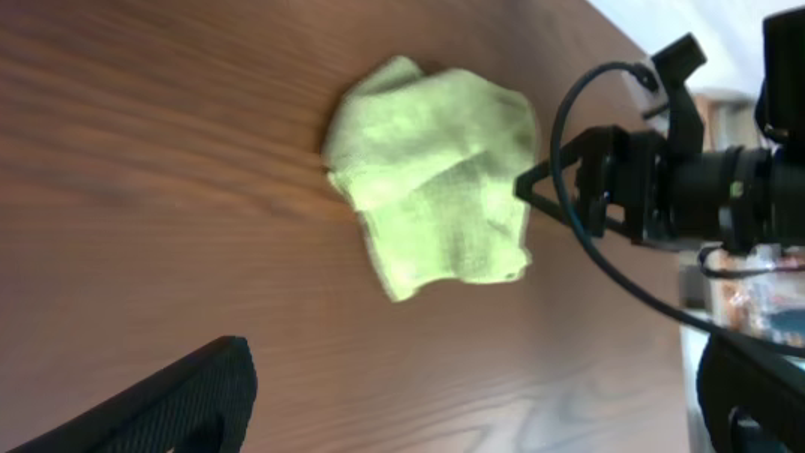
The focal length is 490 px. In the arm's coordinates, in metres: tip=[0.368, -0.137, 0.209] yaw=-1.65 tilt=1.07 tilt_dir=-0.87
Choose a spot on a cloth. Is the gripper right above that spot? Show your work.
Cloth: at (430, 137)
Spot straight below the gripper: (94, 312)
Error right in the picture ≈ 0.167 m
Error up in the picture ≈ 0.118 m
Picture right, in the arm's axes = (cos(yaw), sin(yaw)) = (cos(-1.65), sin(-1.65)) = (-0.079, -0.997)
Picture up, in the arm's axes = (-sin(yaw), cos(yaw)) = (0.997, -0.079)
Move = error right × picture right + error up × picture up = 0.167 × (-0.079, -0.997) + 0.118 × (0.997, -0.079) = (0.104, -0.176) m
Target = tip + move = (0.368, -0.137) + (0.104, -0.176) = (0.472, -0.313) m
Length of the move = √(0.104² + (-0.176)²) = 0.204 m
Lined up (within 0.02 m)? 0.204 ≥ 0.02, so no
